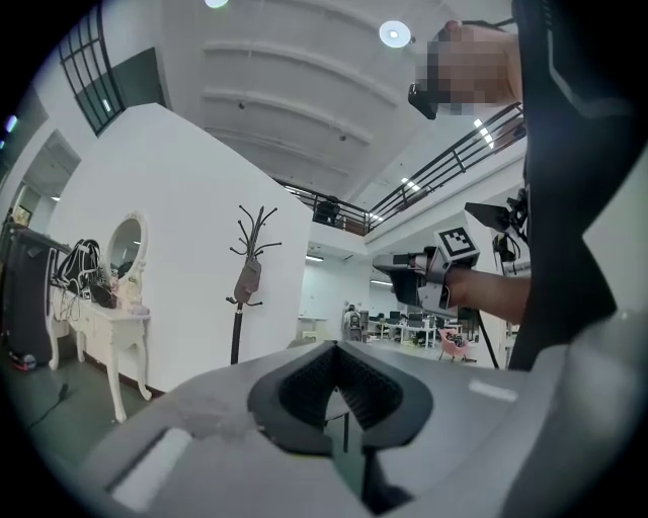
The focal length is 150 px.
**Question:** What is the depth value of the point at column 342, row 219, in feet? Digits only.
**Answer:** 13.2

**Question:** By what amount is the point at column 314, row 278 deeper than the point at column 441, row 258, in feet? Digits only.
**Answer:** 13.4

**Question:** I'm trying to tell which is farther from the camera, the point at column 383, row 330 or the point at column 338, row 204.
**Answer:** point at column 383, row 330

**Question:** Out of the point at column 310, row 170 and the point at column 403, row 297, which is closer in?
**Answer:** point at column 403, row 297

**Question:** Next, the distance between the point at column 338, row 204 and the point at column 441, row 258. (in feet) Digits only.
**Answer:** 13.3

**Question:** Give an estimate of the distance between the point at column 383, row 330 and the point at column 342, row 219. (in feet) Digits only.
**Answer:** 16.0

